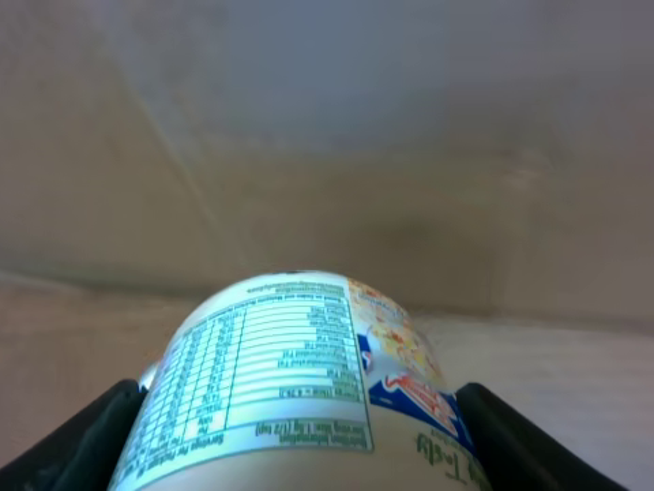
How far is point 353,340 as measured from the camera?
7.7 cm

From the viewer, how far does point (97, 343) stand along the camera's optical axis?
0.969 feet

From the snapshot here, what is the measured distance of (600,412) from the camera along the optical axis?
213 millimetres

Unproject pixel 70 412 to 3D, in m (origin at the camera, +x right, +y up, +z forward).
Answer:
(-0.161, -0.104, 0.269)

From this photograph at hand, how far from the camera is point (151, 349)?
0.284 m

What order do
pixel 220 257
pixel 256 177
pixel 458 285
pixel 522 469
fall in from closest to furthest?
pixel 522 469 < pixel 256 177 < pixel 458 285 < pixel 220 257

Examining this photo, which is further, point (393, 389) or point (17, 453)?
point (17, 453)

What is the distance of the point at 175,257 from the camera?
0.269m

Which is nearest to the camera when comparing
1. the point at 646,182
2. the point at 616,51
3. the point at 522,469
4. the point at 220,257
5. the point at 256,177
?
the point at 522,469

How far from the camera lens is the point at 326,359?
0.235 feet

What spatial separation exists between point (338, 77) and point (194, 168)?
0.279ft

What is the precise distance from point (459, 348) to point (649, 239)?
0.104 metres

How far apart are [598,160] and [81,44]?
18.4cm

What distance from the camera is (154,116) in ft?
0.573

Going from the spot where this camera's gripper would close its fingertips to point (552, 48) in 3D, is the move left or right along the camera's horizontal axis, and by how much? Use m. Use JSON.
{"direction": "right", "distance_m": 0.066}

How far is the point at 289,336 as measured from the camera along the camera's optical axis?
76 mm

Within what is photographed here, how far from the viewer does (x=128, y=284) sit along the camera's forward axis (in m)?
0.310

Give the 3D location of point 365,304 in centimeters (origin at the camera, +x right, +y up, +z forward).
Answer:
(0.8, -1.2, 8.8)

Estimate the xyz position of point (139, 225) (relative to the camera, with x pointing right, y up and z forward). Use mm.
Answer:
(-107, 11, 248)

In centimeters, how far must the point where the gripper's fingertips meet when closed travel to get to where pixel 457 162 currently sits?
10.9

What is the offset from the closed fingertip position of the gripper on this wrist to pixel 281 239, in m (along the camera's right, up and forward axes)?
(-0.021, 0.038, 0.136)

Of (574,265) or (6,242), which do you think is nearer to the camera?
(574,265)

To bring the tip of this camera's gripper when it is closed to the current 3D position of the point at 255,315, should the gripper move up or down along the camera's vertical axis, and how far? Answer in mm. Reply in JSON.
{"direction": "up", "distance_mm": 21}

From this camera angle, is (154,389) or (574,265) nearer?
(154,389)

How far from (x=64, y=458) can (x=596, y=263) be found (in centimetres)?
20.9

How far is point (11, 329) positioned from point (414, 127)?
32.9 cm

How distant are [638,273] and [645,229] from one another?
3.2 cm
